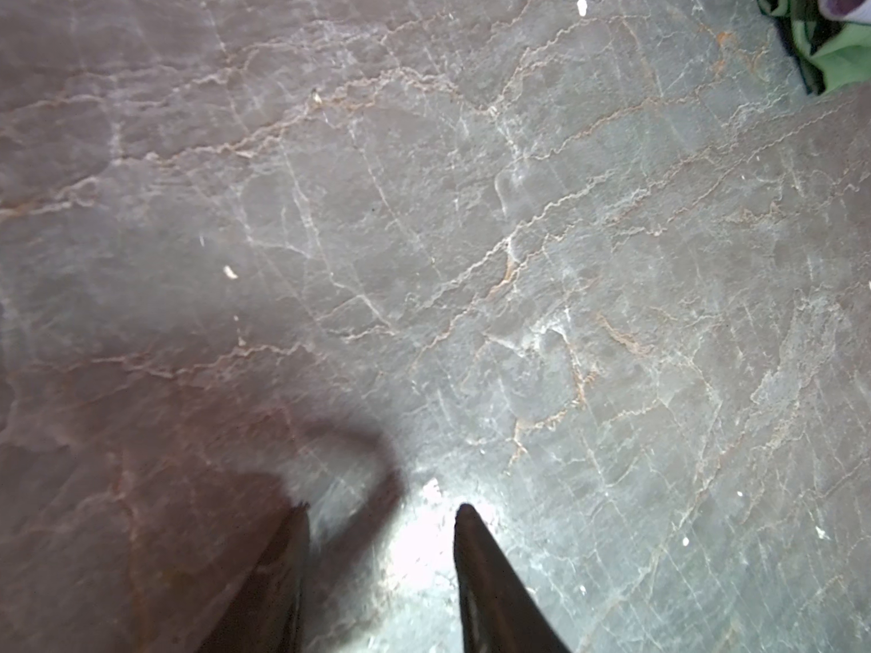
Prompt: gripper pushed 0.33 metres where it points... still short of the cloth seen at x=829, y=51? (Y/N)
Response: N

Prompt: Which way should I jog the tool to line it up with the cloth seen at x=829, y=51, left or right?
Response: Right!

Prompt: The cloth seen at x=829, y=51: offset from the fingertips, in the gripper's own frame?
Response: Right 0.237 metres, up 0.109 metres and forward 0.177 metres

